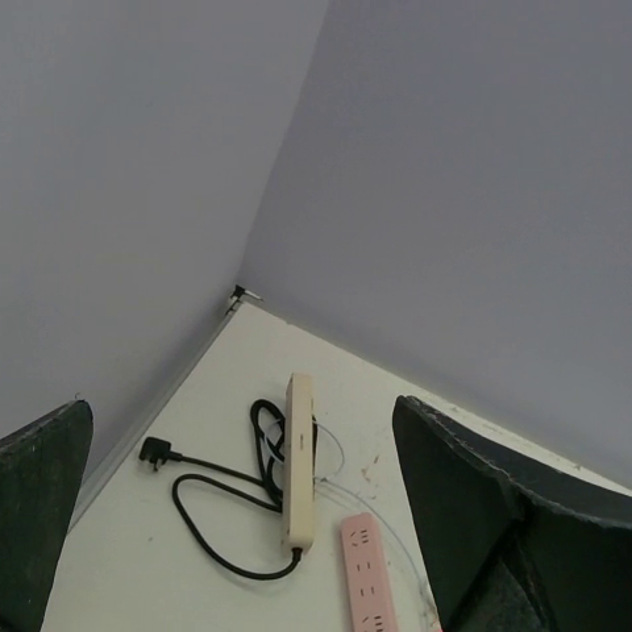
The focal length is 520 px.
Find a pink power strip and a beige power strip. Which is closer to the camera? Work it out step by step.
Pink power strip: at (369, 585), depth ~ 57.6 cm
Beige power strip: at (300, 461), depth ~ 64.4 cm
Depths: 57.6 < 64.4
Closer to the camera: pink power strip
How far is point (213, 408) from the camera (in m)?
0.75
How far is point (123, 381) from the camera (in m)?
0.64
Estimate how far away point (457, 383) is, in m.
0.93
